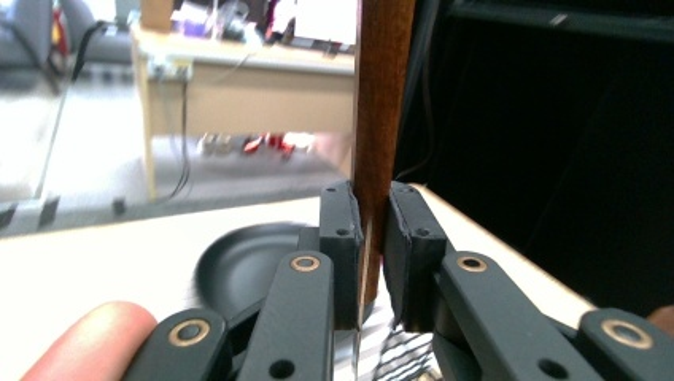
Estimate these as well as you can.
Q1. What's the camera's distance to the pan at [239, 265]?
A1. About 42.3 centimetres

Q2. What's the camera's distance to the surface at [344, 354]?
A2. About 35.0 centimetres

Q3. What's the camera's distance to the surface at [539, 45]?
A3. About 118.4 centimetres

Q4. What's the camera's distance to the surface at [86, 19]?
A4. About 231.1 centimetres

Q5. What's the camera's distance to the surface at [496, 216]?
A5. About 135.0 centimetres

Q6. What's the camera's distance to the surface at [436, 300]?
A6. About 7.7 centimetres

